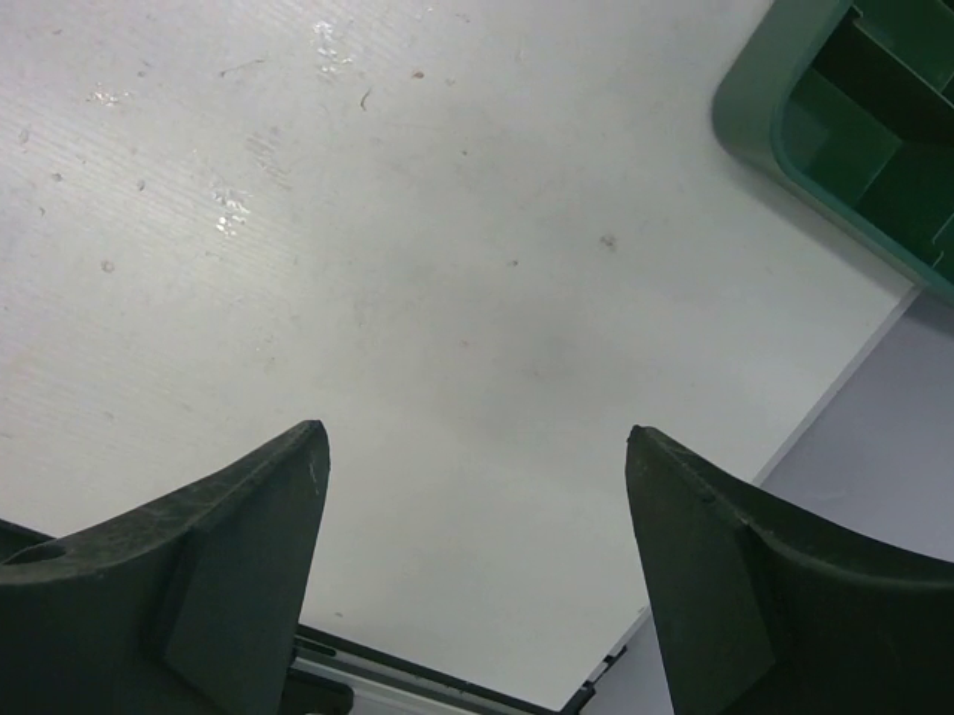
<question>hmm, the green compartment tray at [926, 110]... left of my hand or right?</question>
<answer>Right.</answer>
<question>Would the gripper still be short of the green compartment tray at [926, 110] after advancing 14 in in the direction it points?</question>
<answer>Nope.</answer>
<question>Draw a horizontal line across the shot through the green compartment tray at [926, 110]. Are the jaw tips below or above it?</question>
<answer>Below.</answer>
